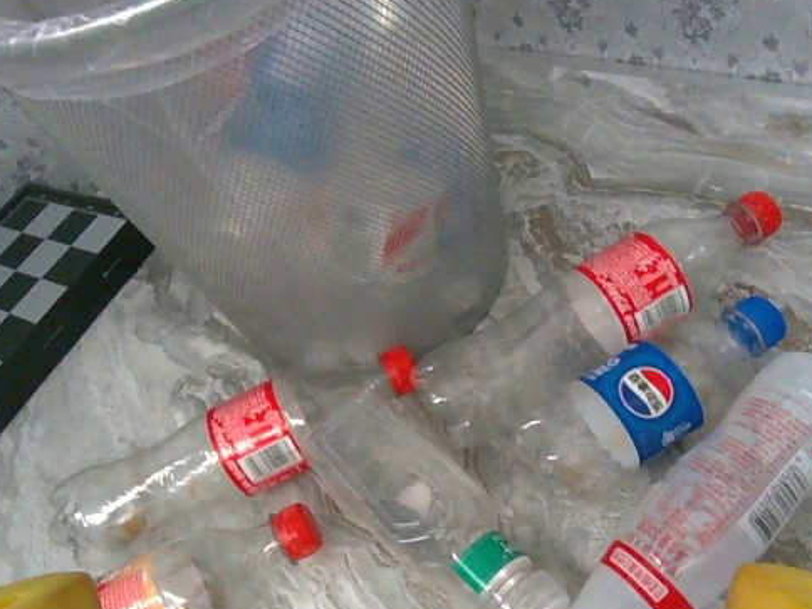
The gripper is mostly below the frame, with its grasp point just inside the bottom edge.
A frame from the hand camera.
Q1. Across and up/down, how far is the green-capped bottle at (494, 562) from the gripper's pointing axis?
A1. right: 4.1 centimetres, then down: 15.2 centimetres

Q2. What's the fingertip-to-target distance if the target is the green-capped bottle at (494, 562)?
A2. 23.2 centimetres

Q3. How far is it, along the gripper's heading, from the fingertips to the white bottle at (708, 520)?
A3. 16.0 centimetres

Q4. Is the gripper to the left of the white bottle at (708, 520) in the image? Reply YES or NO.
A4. YES

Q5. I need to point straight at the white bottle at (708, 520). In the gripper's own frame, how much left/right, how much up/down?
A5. right: 13.3 centimetres, then down: 11.9 centimetres

